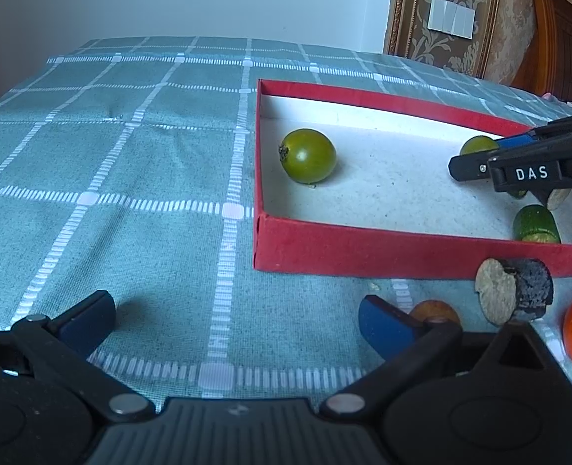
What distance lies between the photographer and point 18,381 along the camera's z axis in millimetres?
55

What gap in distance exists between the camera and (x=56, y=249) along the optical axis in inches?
6.56

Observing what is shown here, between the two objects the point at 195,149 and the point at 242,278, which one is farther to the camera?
the point at 195,149

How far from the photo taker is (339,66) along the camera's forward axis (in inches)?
19.57

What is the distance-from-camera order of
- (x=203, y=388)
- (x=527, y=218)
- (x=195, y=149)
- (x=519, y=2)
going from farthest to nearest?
(x=519, y=2)
(x=195, y=149)
(x=527, y=218)
(x=203, y=388)

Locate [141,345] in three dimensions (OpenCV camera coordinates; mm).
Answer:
(-58, 47, 139)

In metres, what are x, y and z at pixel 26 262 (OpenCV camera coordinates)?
(-0.131, 0.018, 0.155)

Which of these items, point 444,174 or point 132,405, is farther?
point 444,174

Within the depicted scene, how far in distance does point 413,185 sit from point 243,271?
0.15 meters

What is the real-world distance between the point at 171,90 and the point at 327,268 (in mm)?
270

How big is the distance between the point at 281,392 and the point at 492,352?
0.08 meters

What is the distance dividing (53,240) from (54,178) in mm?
65

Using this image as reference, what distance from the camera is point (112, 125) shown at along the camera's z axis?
27.3 cm

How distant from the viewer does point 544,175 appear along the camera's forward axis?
0.17 metres

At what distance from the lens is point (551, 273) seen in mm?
193

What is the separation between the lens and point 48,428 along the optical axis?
0.152 ft

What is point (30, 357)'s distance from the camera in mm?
70
